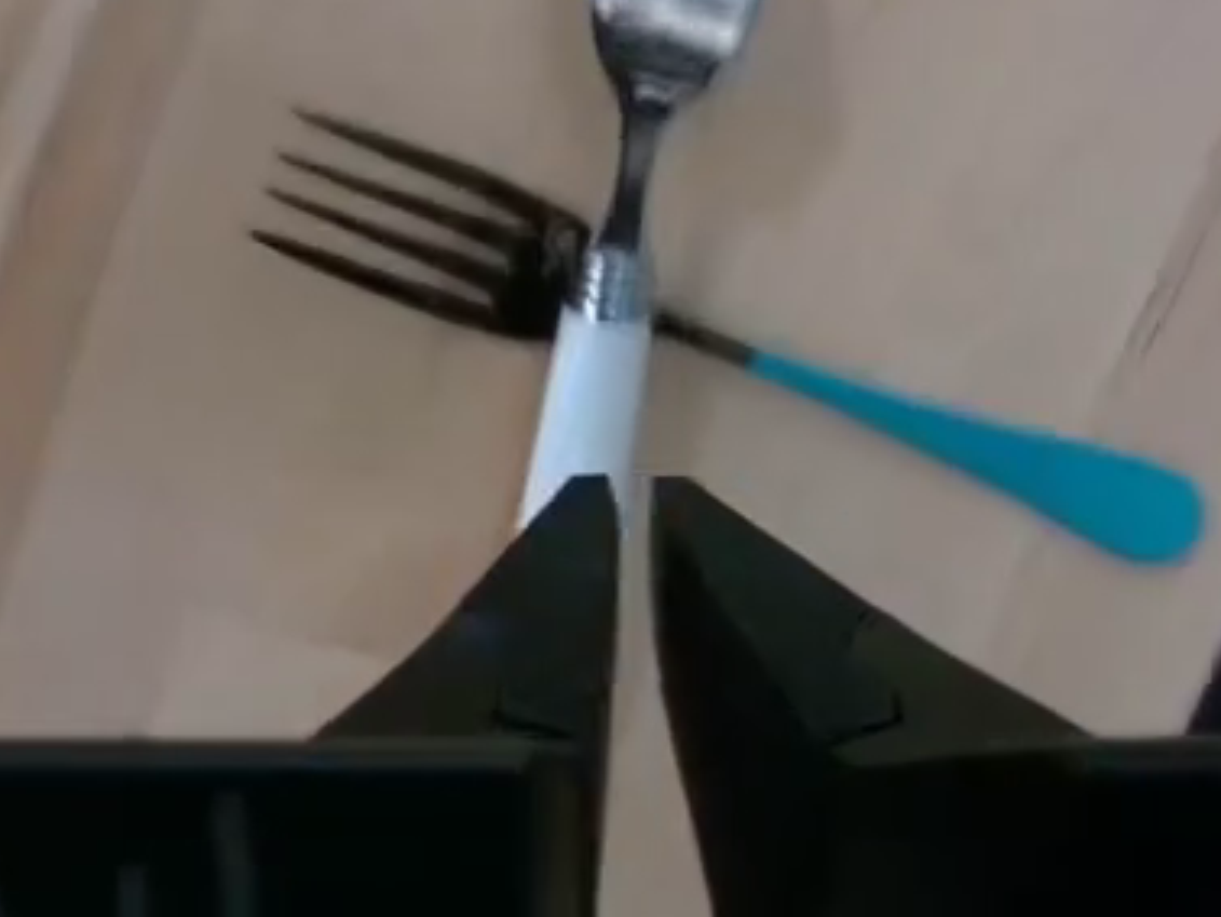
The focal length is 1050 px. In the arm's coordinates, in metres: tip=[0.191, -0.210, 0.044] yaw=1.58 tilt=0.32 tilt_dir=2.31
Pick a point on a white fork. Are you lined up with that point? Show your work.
White fork: pixel (613, 238)
Spot straight below the gripper: (538, 433)
Gap right in the picture ≈ 0.011 m
Gap up in the picture ≈ 0.029 m
Picture right, in the arm's axes = (cos(yaw), sin(yaw)) = (cos(1.58), sin(1.58)) = (-0.009, 1.000)
Picture up, in the arm's axes = (-sin(yaw), cos(yaw)) = (-1.000, -0.009)
Move = gap right * picture right + gap up * picture up = 0.011 * (-0.009, 1.000) + 0.029 * (-1.000, -0.009) = (-0.029, 0.011) m
Target = tip + move = (0.191, -0.210) + (-0.029, 0.011) = (0.162, -0.199) m
Distance to move = sqrt((-0.029)^2 + 0.011^2) = 0.031 m
Lined up (within 0.02 m)? 0.031 >= 0.02, so no
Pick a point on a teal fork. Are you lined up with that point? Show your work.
Teal fork: pixel (963, 439)
Spot straight below the gripper: (538, 433)
Gap right in the picture ≈ 0.074 m
Gap up in the picture ≈ -0.006 m
Picture right, in the arm's axes = (cos(yaw), sin(yaw)) = (cos(1.58), sin(1.58)) = (-0.009, 1.000)
Picture up, in the arm's axes = (-sin(yaw), cos(yaw)) = (-1.000, -0.009)
Move = gap right * picture right + gap up * picture up = 0.074 * (-0.009, 1.000) + (-0.006) * (-1.000, -0.009) = (0.005, 0.074) m
Target = tip + move = (0.191, -0.210) + (0.005, 0.074) = (0.196, -0.136) m
Distance to move = sqrt(0.005^2 + 0.074^2) = 0.074 m
Lined up (within 0.02 m)? 0.074 >= 0.02, so no
